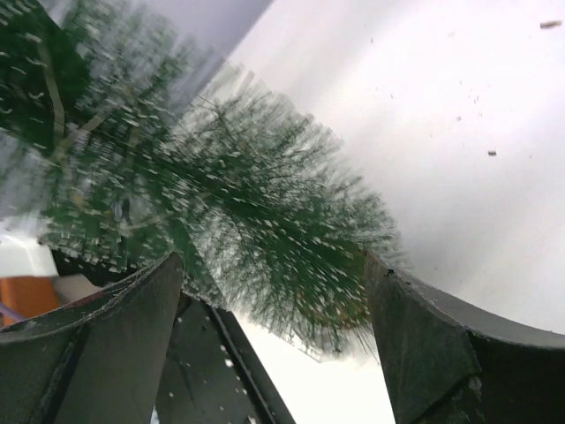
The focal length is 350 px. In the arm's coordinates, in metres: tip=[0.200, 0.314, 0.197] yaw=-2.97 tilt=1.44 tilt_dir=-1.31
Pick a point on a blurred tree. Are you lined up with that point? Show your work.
Blurred tree: at (221, 203)
Going straight down, the gripper lands at: (401, 336)
Gap right in the image ~ -0.035 m
Gap up in the image ~ 0.041 m
Image right, in the arm's axes = (cos(yaw), sin(yaw)) = (cos(-2.97), sin(-2.97)) = (-0.985, -0.171)
Image up, in the arm's axes = (-sin(yaw), cos(yaw)) = (0.171, -0.985)
Move = gap right * image right + gap up * image up = -0.035 * (-0.985, -0.171) + 0.041 * (0.171, -0.985) = (0.041, -0.034) m
Target = tip + move = (0.200, 0.314) + (0.041, -0.034) = (0.241, 0.280) m
Distance to move = sqrt(0.041**2 + (-0.034)**2) = 0.053 m
Lined up (within 0.02 m)? 0.053 >= 0.02, so no
